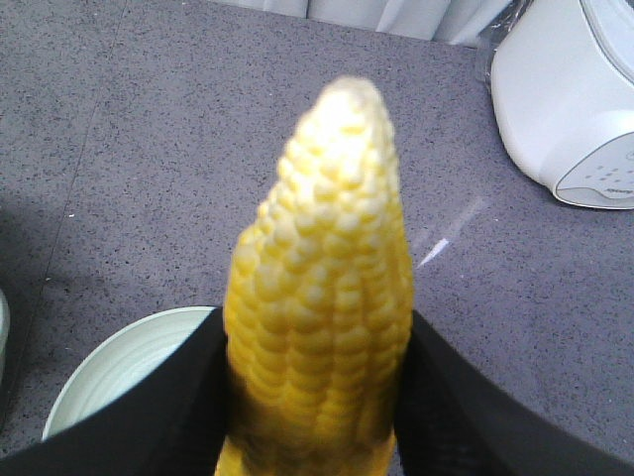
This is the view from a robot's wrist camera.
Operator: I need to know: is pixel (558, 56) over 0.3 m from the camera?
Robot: Yes.
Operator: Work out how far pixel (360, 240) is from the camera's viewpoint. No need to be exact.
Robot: About 8 cm.
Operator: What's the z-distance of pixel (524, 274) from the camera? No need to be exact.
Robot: About 46 cm.
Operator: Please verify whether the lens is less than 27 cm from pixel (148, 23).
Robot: No.
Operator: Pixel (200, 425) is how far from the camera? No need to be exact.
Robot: About 8 cm.
